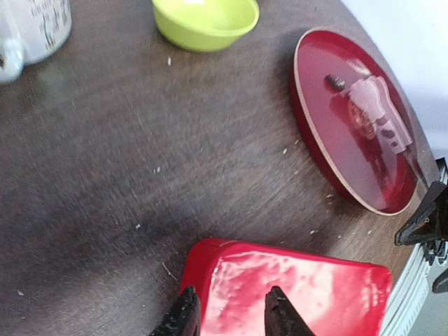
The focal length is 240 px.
**Question:** To place the green bowl at 227,20 at the round red tray at 357,162, which direction across the image would it travel, left or right? Return JSON.
**Answer:** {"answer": "right"}

**Question:** Is the round red tray at 357,162 down or up from the green bowl at 227,20 as it appears in the image? Return JSON.
**Answer:** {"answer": "down"}

